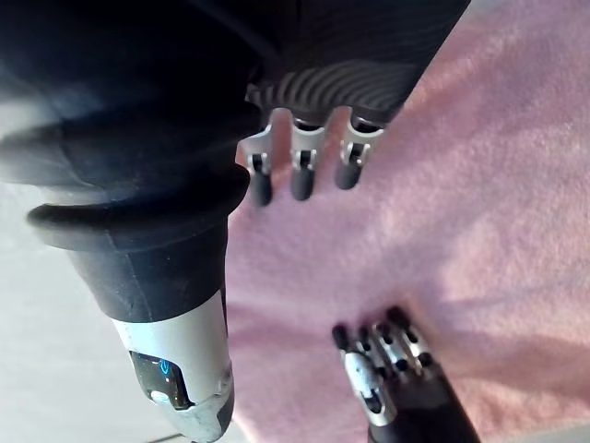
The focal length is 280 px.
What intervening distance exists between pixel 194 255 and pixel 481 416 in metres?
0.284

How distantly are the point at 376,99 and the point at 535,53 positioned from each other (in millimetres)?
155

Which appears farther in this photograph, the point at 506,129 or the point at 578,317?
the point at 578,317

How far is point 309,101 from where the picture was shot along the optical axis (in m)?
0.084

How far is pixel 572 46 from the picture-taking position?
0.156 meters

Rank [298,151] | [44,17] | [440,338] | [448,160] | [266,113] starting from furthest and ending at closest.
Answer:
[440,338] > [448,160] > [298,151] > [266,113] > [44,17]

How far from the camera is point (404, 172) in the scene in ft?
0.582

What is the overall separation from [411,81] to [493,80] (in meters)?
0.132

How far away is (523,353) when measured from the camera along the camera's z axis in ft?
0.715

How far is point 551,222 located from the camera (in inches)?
7.40

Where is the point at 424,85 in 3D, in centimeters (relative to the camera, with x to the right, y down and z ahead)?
(8.2, -8.8, 16.5)

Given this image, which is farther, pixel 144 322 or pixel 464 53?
pixel 464 53

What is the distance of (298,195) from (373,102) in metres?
0.093

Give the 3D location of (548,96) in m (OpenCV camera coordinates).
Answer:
(0.159, -0.083, 0.166)

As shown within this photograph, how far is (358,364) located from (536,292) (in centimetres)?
14.3

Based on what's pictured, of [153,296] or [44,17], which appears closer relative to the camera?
[44,17]

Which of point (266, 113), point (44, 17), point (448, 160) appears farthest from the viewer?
point (448, 160)

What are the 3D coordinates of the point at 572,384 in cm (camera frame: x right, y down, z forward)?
(23.8, 12.7, 22.5)

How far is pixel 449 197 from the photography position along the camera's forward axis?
182 mm

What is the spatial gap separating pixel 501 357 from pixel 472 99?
197 millimetres

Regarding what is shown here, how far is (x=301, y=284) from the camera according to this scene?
200mm

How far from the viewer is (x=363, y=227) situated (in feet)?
0.612

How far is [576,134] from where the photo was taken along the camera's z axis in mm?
171
